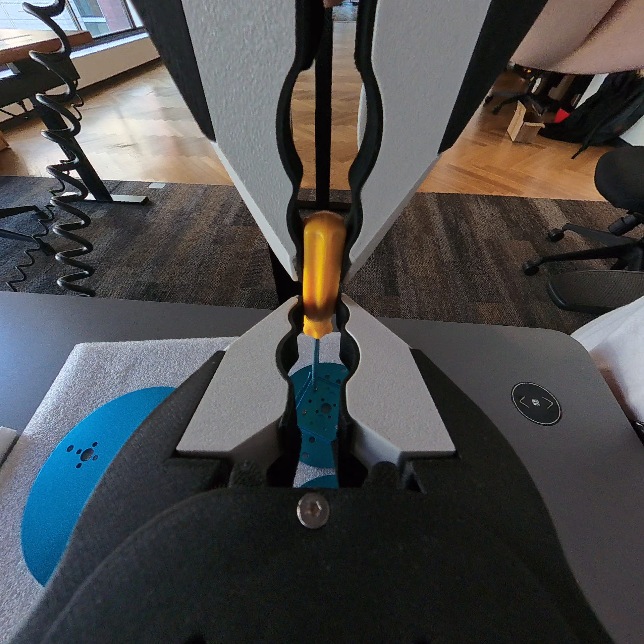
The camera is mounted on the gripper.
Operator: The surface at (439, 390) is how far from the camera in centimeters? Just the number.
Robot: 7.9
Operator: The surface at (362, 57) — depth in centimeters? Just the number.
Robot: 6.8
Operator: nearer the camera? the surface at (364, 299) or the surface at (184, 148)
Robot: surface at (364, 299)
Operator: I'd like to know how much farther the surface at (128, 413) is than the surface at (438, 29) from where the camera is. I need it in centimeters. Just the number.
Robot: 14.6
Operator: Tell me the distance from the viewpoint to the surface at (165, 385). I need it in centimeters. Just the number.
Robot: 22.2
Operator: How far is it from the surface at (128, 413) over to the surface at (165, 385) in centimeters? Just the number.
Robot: 3.0
